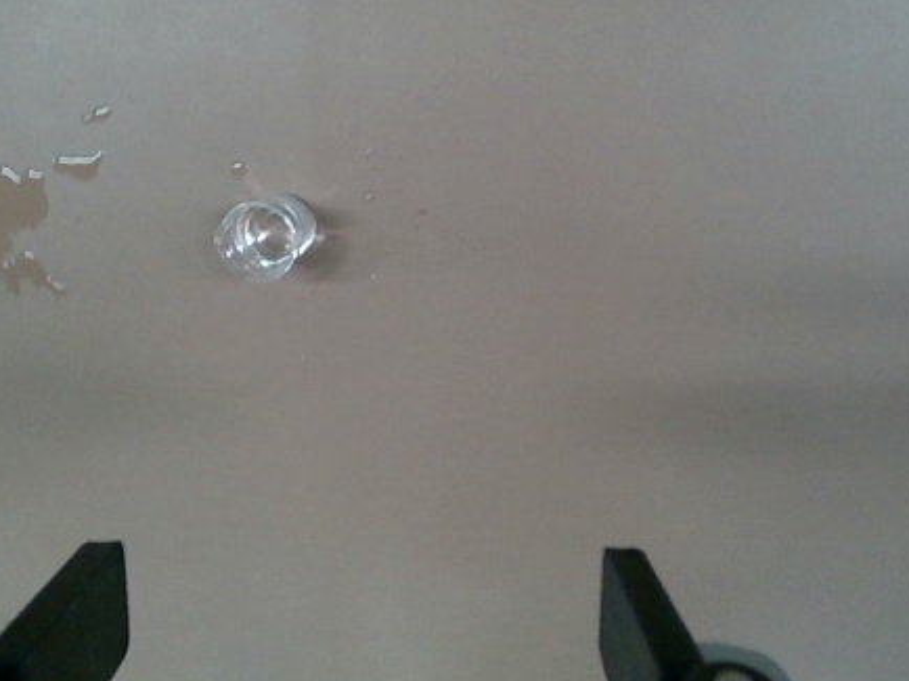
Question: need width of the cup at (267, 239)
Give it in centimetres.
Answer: 6.7 centimetres.

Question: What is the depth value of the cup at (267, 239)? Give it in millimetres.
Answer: 543 millimetres.

